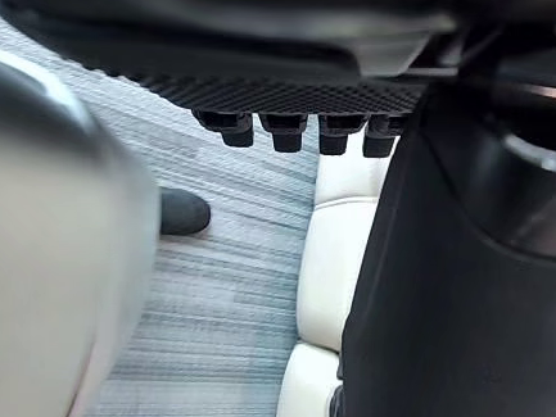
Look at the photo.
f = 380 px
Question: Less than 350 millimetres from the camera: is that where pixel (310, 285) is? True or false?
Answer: False

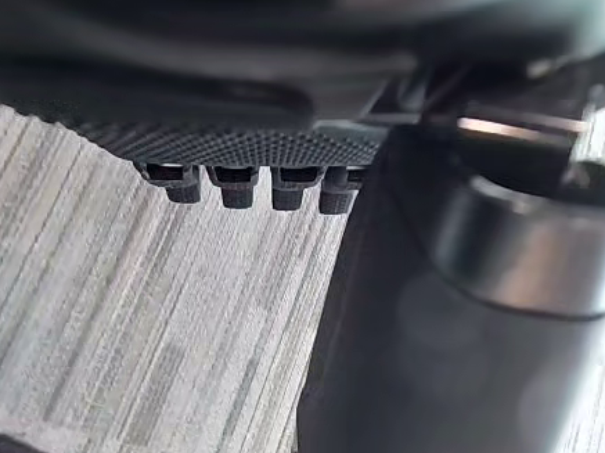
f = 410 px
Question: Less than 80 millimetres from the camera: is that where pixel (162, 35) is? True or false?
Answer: True

